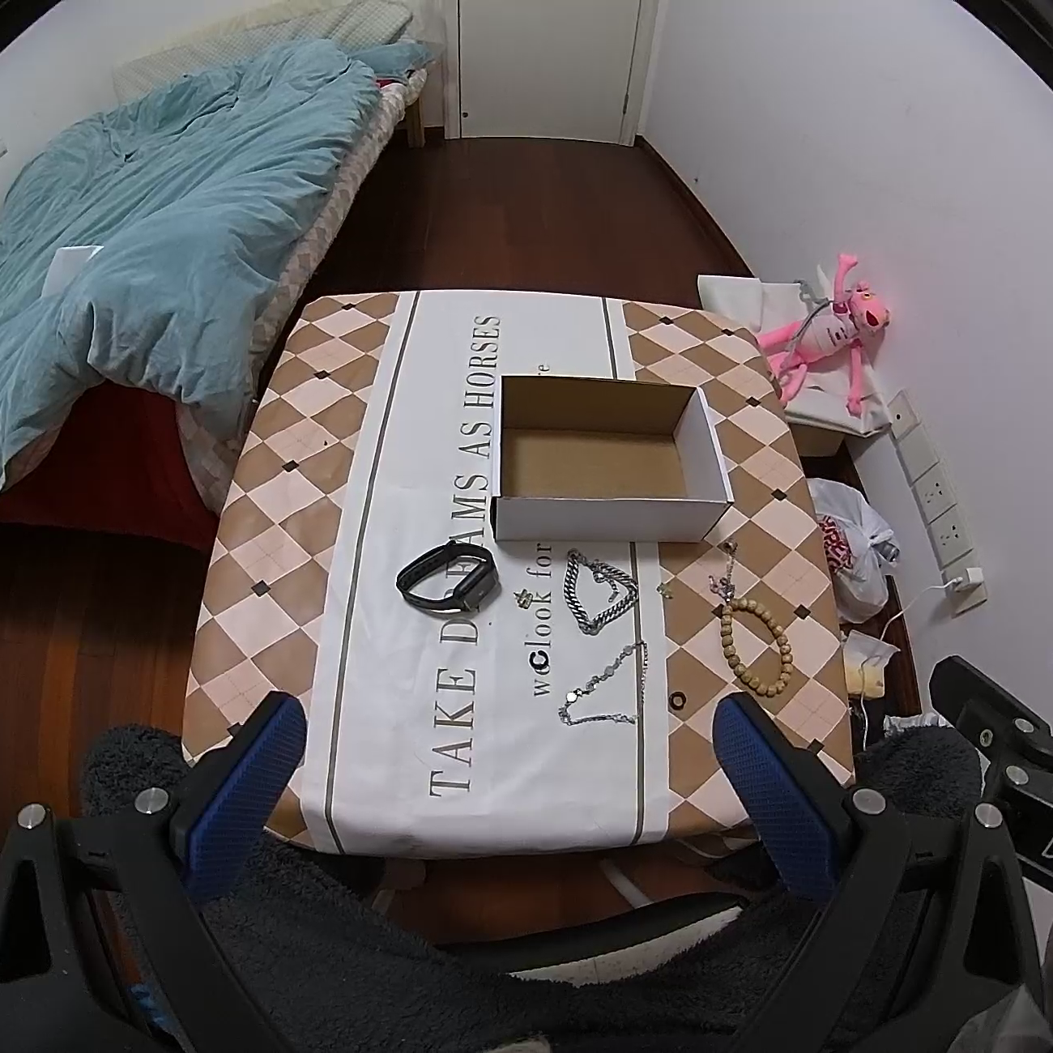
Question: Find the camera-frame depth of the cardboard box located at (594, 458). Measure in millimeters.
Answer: 443 millimeters.

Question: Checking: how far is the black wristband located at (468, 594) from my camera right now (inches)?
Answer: 14.1 inches.

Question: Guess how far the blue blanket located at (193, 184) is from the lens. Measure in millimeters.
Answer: 549 millimeters.

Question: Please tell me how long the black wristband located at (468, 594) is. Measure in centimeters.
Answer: 7.9 centimeters.

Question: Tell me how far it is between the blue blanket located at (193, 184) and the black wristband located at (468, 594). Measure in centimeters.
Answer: 85.6 centimeters.

